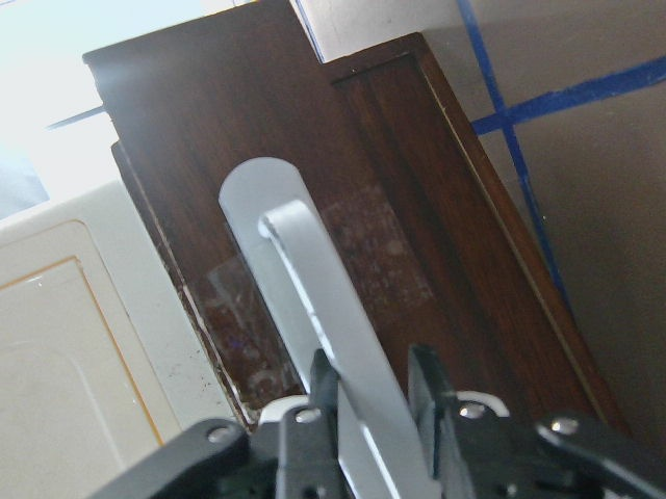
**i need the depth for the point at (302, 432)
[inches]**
4 in

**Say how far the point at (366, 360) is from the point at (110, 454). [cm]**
19 cm

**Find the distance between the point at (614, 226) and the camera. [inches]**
10 in

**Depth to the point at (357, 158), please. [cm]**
19 cm

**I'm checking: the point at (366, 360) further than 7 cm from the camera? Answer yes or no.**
yes

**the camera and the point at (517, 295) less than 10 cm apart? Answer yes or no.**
no

